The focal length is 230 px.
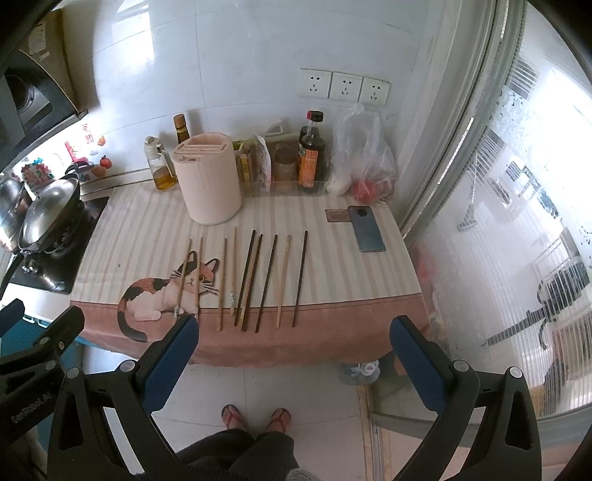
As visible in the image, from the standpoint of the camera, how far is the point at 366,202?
0.60m

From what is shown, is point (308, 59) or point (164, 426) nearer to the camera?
point (308, 59)

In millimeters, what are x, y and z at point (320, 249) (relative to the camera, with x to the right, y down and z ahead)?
(59, -4, 519)

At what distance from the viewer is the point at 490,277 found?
36.5 cm

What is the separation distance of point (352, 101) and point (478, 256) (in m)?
0.51

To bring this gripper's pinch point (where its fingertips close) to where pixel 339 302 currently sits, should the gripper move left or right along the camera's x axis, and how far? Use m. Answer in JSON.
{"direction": "right", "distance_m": 0.090}

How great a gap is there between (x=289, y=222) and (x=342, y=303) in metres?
0.23

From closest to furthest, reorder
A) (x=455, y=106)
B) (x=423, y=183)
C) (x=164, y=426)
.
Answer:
(x=455, y=106), (x=423, y=183), (x=164, y=426)

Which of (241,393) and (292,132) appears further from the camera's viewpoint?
(241,393)

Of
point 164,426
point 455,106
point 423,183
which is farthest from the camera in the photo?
point 164,426

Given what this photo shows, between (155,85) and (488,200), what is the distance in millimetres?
853

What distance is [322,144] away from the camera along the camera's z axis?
0.50 meters

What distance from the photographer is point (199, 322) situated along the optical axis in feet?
1.33

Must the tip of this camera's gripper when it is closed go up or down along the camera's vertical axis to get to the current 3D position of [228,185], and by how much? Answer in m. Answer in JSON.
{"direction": "up", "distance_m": 0.182}

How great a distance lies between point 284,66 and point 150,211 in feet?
1.74

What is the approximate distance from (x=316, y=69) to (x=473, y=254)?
1.922 ft

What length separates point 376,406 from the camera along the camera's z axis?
867mm

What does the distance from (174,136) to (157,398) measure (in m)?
0.68

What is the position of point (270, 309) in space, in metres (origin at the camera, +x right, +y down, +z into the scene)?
(-0.048, 0.113, 0.434)

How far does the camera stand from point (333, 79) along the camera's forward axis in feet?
1.48

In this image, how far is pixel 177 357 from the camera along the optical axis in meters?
0.09

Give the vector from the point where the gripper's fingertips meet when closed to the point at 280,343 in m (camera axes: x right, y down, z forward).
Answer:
(-0.027, 0.134, 0.269)

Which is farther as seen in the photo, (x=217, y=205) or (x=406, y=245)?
(x=406, y=245)

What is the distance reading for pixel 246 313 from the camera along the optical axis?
16.71 inches

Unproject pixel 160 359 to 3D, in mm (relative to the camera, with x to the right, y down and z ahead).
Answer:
(-54, 43, 72)

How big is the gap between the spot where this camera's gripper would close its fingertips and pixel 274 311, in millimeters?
316

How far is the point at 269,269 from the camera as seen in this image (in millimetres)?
481
